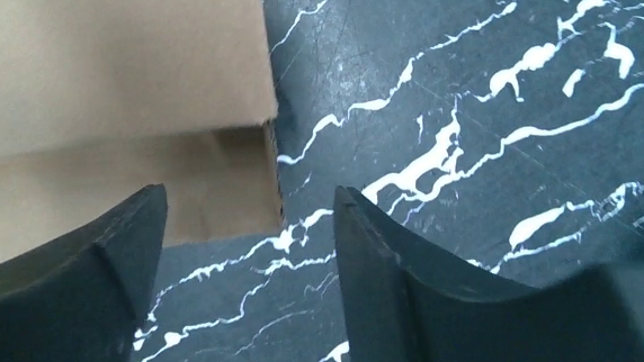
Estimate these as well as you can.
Input: fingertips to the cardboard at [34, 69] under 5 inches?
Output: Yes
